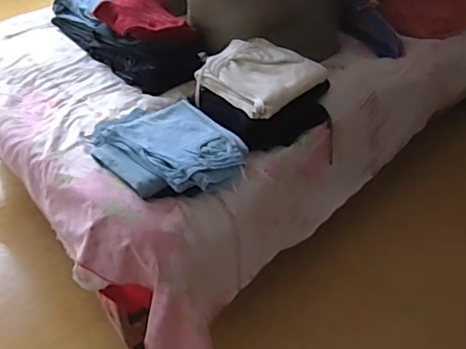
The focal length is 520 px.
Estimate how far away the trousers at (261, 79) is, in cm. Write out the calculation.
Edge pixels: (208, 57), (316, 86)
Physical size ≈ 32.1 cm
Size in the image = √((316 - 208)² + (86 - 57)²) = 112 px
Depth = focal length · physical size / size in the image = 520 · 32.1 / 112 = 149.0 cm
